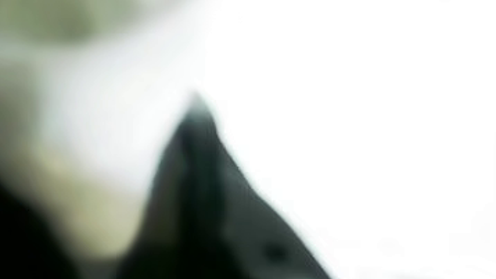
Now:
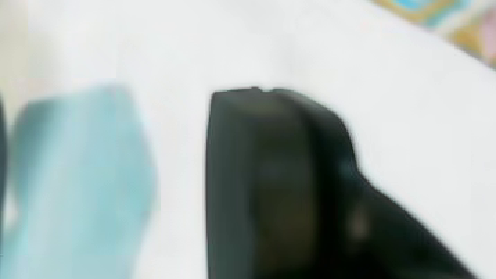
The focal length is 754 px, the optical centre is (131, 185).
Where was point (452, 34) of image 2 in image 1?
out of view
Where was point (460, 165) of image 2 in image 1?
out of view
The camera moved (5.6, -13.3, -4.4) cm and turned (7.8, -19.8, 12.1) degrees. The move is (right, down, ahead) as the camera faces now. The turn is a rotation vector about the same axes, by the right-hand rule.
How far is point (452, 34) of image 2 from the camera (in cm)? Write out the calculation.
Same point in image 1: out of view, so can't triangulate
Depth by eye ≈ 18.1 cm
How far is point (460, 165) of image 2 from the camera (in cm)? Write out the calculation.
Same point in image 1: out of view, so can't triangulate
Depth by eye ≈ 18.7 cm
